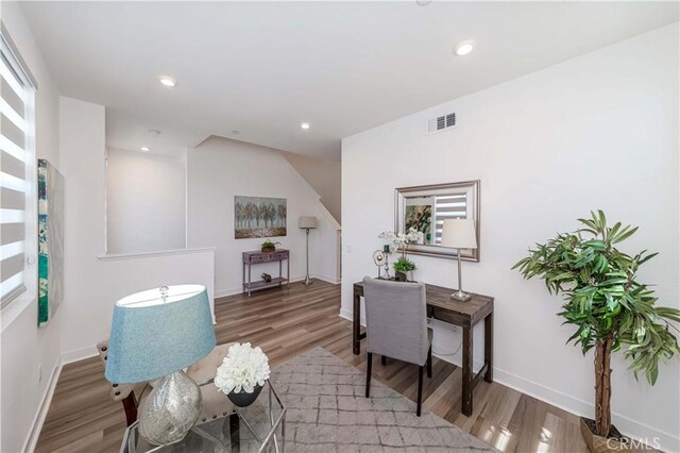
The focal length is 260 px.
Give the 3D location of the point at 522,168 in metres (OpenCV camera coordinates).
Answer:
(1.55, -0.49, 2.17)

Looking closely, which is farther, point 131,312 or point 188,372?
point 188,372

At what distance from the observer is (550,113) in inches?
80.2

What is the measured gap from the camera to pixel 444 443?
1.67 meters

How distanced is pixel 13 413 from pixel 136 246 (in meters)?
3.90

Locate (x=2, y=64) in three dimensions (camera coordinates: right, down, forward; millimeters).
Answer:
(-1900, -913, 1438)

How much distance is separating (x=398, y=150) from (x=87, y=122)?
339 centimetres

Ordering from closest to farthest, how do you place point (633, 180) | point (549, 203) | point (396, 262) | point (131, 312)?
point (131, 312), point (633, 180), point (549, 203), point (396, 262)

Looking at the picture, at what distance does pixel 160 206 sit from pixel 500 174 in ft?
18.5

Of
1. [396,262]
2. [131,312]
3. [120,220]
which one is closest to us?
[131,312]

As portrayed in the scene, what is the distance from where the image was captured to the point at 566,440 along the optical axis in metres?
1.70

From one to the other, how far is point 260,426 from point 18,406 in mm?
1447

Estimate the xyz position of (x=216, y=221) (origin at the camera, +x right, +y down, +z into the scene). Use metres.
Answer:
(-2.31, -0.09, 4.76)

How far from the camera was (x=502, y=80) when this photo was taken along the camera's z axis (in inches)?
87.4

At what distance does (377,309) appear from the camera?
2.07 metres

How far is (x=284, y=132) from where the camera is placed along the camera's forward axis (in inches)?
137

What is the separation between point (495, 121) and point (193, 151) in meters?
4.55

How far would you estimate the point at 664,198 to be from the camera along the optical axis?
5.30 ft

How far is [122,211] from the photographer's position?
4.56 meters

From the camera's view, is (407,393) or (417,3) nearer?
(417,3)

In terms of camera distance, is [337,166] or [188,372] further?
[337,166]

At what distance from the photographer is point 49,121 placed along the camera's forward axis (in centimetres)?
218

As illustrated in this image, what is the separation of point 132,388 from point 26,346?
0.84 m
